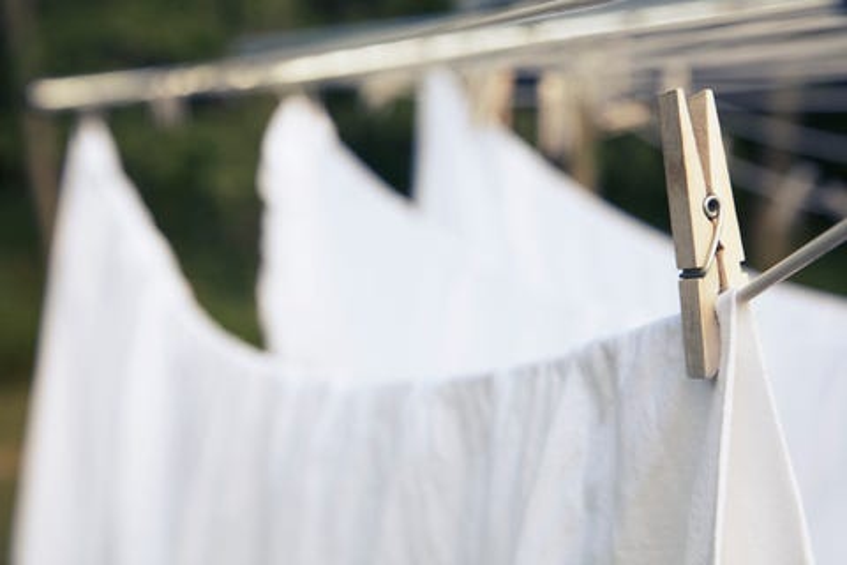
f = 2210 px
Check the length of the clothespin spring.
Answer:
22 mm
In the real world, how long is the clothespin at pixel (x=701, y=219)?
Answer:
77 mm
Give me the direct distance from the clothespin spring at pixel (x=715, y=239) to the clothespin at pixel (x=701, y=219).
Answer:
7 mm
In this picture, how far from the camera is the clothespin at pixel (x=701, y=219)?
Answer:
590 mm
For this image, determine the depth of the clothespin spring.
Answer:
591 mm
